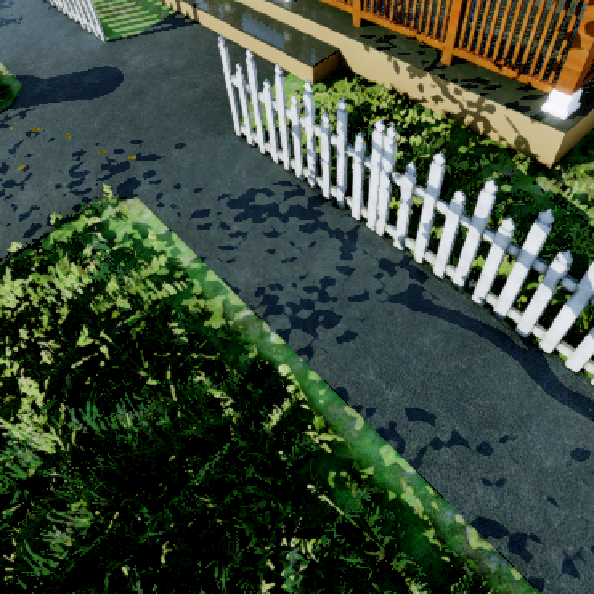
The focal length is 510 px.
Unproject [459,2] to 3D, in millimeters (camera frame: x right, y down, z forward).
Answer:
(1342, -2470, 4184)

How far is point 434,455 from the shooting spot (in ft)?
11.2

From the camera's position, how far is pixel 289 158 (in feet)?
15.2

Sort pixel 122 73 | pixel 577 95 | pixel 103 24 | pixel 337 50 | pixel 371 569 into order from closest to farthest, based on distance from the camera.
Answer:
pixel 371 569
pixel 577 95
pixel 337 50
pixel 122 73
pixel 103 24

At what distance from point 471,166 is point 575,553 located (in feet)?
9.52

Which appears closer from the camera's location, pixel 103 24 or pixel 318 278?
pixel 318 278

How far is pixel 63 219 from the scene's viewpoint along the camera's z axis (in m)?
4.65

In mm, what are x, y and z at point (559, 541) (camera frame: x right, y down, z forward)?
(1389, 1288, 3177)

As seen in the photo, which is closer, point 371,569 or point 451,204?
point 371,569

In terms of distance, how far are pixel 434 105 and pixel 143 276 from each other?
317 centimetres

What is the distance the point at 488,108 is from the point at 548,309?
1.81 metres

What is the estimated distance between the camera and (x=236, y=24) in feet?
18.8

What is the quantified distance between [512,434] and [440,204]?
1492mm

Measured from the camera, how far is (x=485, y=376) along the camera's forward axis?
3.67 metres

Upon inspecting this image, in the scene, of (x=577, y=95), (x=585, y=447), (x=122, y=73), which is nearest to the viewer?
(x=585, y=447)

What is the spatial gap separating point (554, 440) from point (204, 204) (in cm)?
316

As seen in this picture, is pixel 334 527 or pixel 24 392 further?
pixel 24 392

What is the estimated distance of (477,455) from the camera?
3.42 meters

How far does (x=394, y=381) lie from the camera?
3.68 m

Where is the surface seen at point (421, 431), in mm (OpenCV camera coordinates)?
(757, 812, 3502)

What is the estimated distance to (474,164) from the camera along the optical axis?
4.60 metres

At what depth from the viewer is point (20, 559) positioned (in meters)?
3.21

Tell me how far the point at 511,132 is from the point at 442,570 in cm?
338
